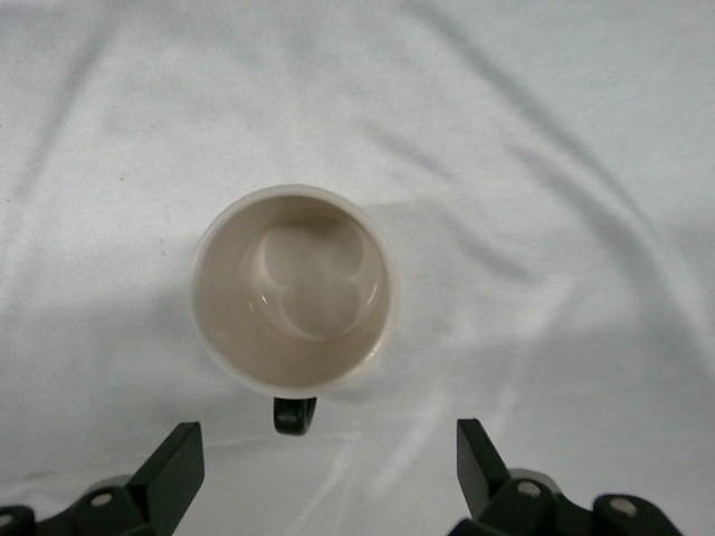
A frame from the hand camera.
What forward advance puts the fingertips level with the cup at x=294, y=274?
About 0.108 m.
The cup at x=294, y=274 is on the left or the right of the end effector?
From what I can see, left.
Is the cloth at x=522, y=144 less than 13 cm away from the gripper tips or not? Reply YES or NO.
NO
